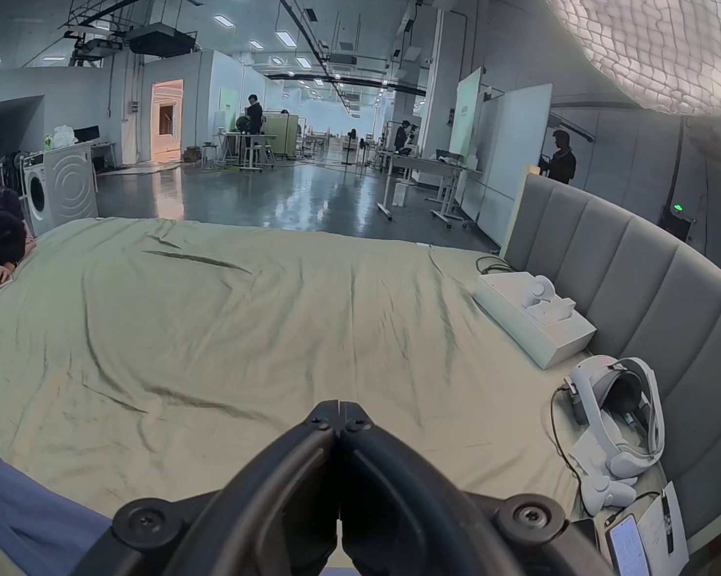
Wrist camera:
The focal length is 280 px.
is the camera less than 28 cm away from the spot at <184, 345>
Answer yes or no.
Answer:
No
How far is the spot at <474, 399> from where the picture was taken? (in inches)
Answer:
Depth: 16.3 in.
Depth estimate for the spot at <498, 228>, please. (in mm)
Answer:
It's roughly 2827 mm from the lens.
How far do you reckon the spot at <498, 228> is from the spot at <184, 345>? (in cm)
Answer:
I'd say 312.4 cm.
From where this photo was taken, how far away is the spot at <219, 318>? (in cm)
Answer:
It's 48.2 cm away.
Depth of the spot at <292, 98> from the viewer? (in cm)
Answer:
Roughly 565.1 cm.
